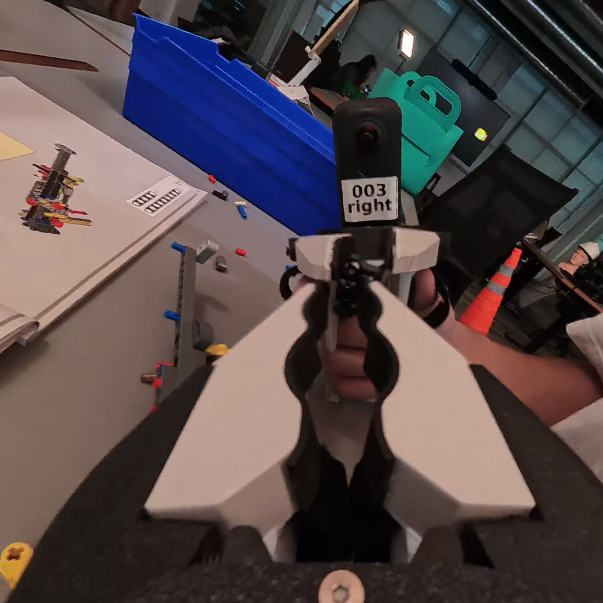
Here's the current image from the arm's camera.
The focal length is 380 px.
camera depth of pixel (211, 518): 2.5 inches
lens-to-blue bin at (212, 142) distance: 18.9 inches
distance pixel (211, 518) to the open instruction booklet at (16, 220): 10.7 inches
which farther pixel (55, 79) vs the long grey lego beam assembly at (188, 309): pixel (55, 79)
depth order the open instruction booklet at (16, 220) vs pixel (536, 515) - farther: the open instruction booklet at (16, 220)
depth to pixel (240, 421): 3.2 inches
